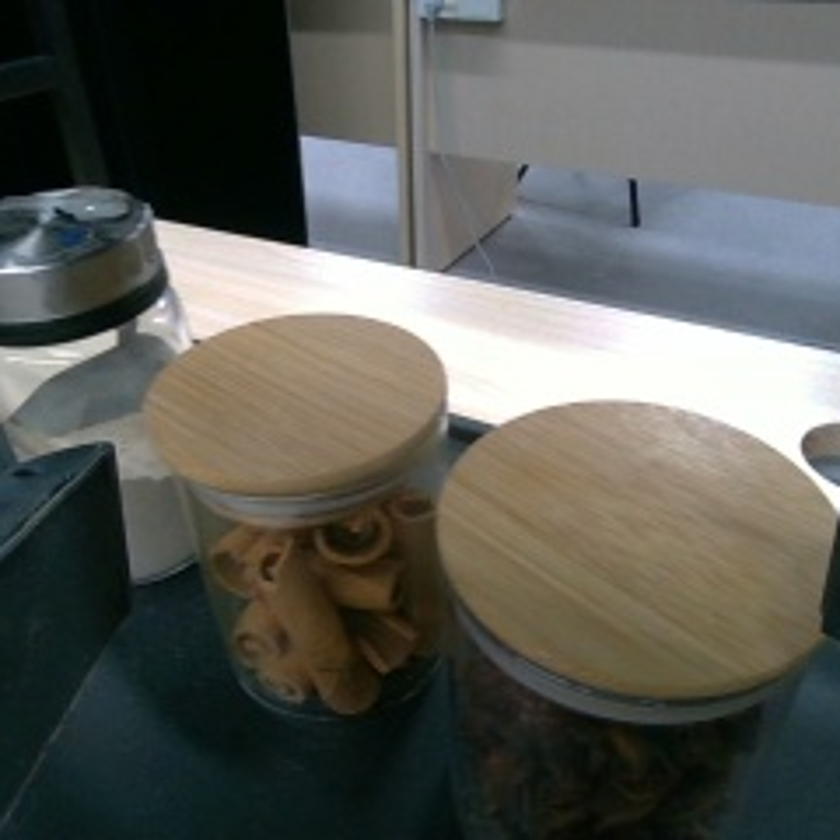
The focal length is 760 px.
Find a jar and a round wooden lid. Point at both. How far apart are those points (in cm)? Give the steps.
Jar: at (50, 264), depth ≈ 17.6 cm
Round wooden lid: at (635, 533), depth ≈ 12.7 cm
Difference across the image ≈ 13.3 cm
Depth difference = 17.6 - 12.7 = 4.9 cm
Straight-line distance = sqrt(difference across the image^2 + depth difference^2) = sqrt(13.3^2 + 4.9^2) = 14.2 cm
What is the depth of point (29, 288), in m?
0.176
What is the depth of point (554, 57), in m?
1.486
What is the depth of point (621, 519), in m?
0.129
